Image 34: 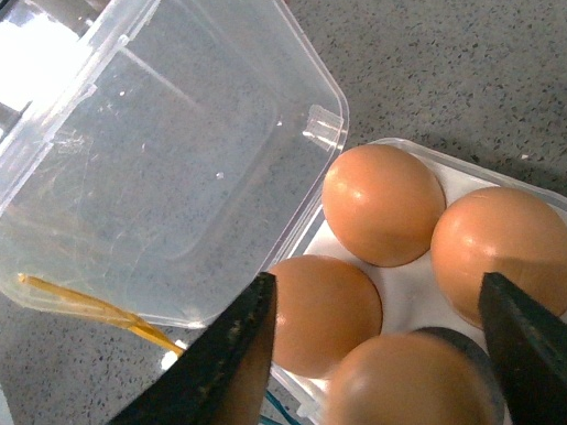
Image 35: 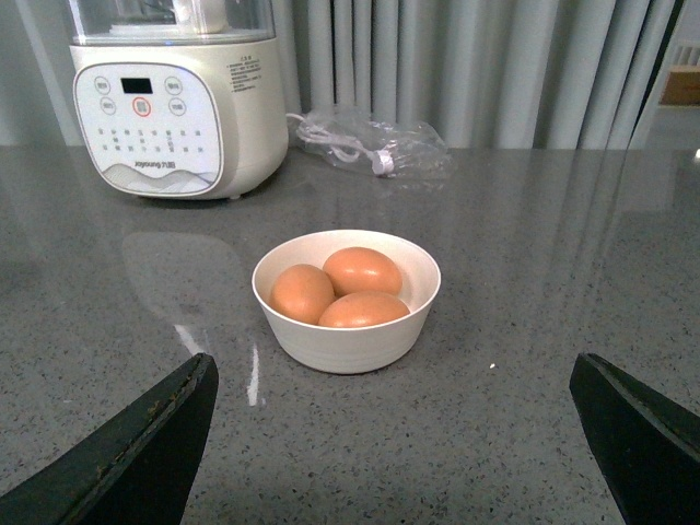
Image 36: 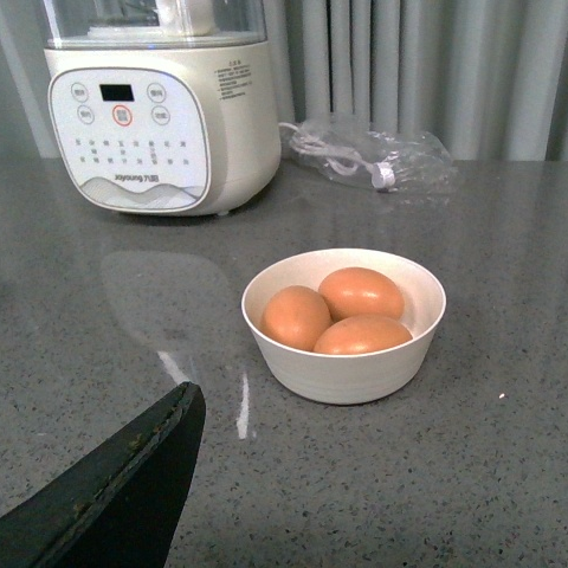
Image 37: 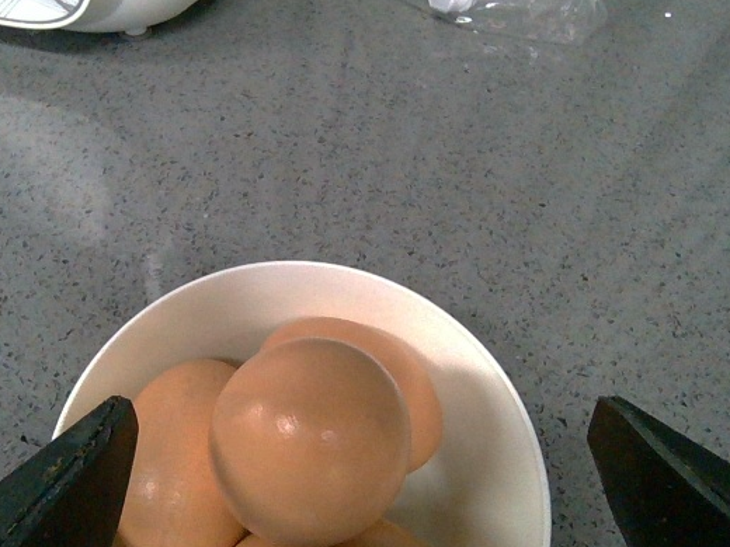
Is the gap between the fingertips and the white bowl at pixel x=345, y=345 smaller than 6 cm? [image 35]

nope

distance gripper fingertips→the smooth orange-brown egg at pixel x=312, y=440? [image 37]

0.8 cm in a straight line.

